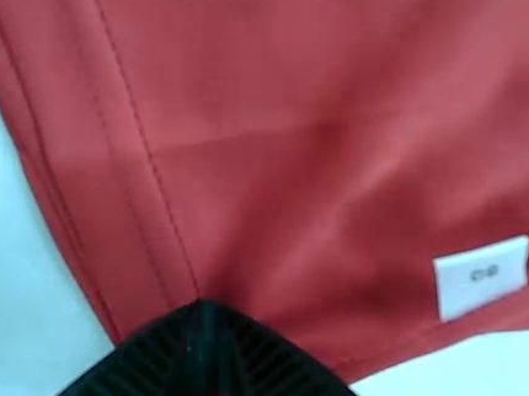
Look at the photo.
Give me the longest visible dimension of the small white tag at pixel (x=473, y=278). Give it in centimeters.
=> Around 2.3 centimeters, longest side.
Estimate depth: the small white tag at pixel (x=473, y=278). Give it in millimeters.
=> That's 134 millimeters.
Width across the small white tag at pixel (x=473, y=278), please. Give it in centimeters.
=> Approximately 1.4 centimeters.
